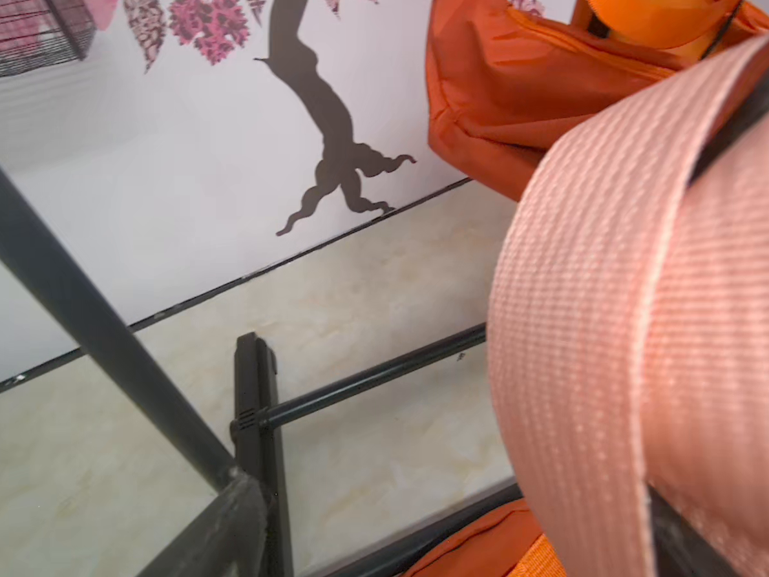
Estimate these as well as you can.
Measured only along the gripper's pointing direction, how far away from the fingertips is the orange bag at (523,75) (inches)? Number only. 10.7
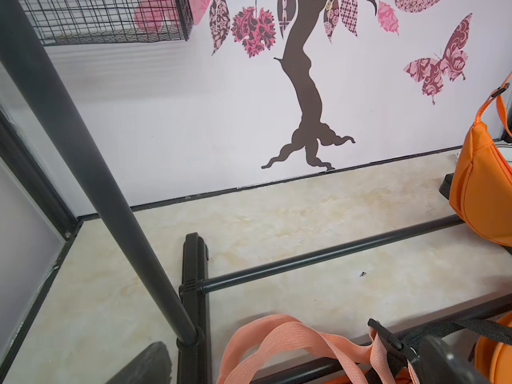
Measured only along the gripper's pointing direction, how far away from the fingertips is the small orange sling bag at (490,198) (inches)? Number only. 10.1
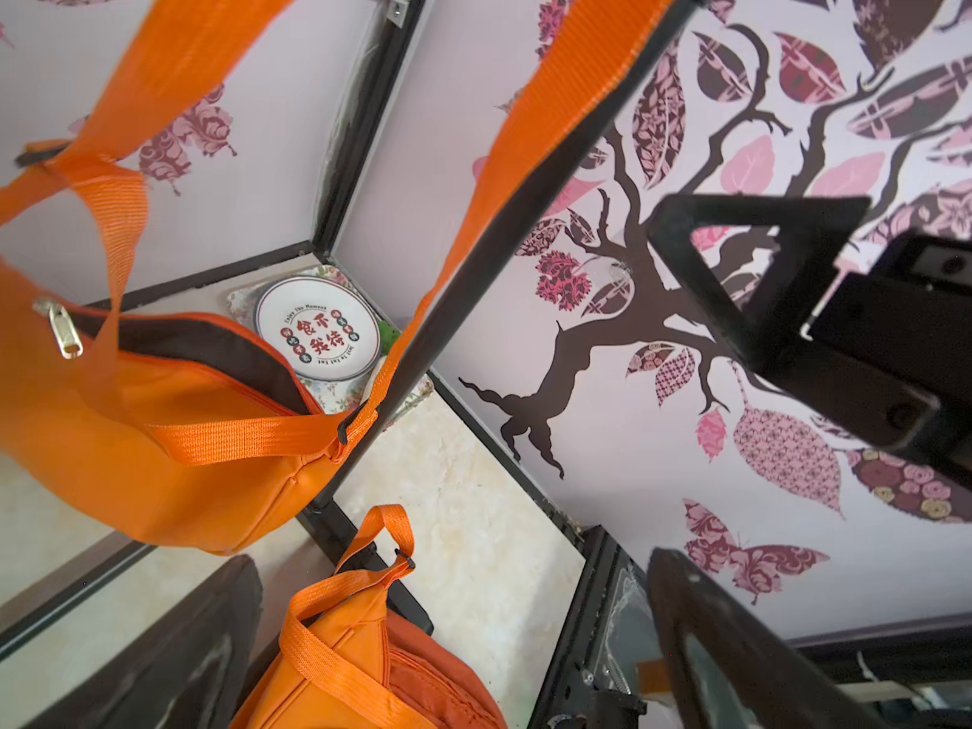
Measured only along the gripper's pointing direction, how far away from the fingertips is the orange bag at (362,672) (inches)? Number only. 5.6
